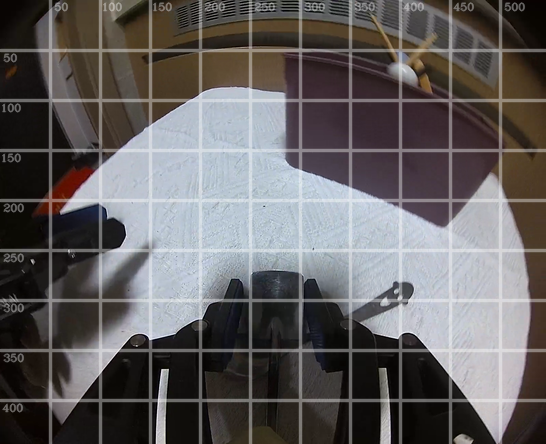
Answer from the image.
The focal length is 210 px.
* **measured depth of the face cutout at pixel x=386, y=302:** 120 millimetres.
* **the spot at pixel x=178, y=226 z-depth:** 156 millimetres.
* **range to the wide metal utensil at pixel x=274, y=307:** 111 millimetres.
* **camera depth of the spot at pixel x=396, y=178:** 146 millimetres.
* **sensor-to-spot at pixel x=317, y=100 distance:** 131 millimetres.
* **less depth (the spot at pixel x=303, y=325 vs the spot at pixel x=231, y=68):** The spot at pixel x=303, y=325.
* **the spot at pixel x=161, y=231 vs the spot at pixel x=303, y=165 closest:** The spot at pixel x=161, y=231.
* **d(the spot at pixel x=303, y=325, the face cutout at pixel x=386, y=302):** 59 millimetres.
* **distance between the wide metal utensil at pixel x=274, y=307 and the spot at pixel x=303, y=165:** 130 millimetres.
